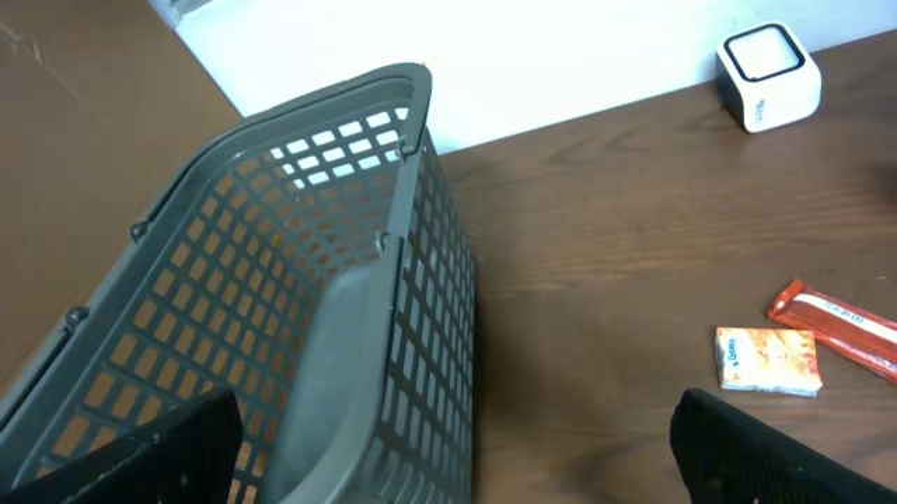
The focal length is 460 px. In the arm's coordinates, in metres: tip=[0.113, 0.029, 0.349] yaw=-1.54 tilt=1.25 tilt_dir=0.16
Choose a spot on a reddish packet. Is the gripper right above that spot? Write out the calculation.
Reddish packet: at (851, 331)
Where the gripper would land: below the image
Error right in the image ≈ 0.240 m
Error up in the image ≈ 0.180 m
Image right, in the arm's axes = (cos(yaw), sin(yaw)) = (cos(-1.54), sin(-1.54)) = (0.031, -1.000)
Image up, in the arm's axes = (-sin(yaw), cos(yaw)) = (1.000, 0.031)
Move = error right · image right + error up · image up = 0.240 · (0.031, -1.000) + 0.180 · (1.000, 0.031) = (0.187, -0.234) m
Goal = tip + move = (0.113, 0.029) + (0.187, -0.234) = (0.300, -0.205) m
Distance to move = √(0.187² + (-0.234)²) = 0.300 m
Lined up (within 0.02 m)? 0.300 ≥ 0.02, so no
